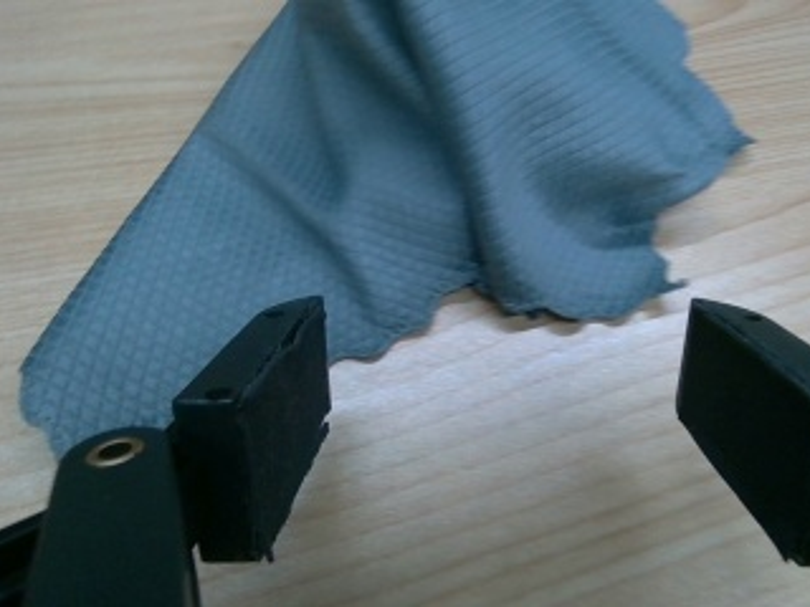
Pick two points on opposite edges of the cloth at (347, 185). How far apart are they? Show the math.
Real size: about 17.9 cm
Edges: (106, 245), (715, 94)
Size in the image = sqrt((715 - 106)^2 + (245 - 94)^2) = 627 px
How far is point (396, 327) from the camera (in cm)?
12.6
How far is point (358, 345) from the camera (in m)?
0.123
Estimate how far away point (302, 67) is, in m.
0.142
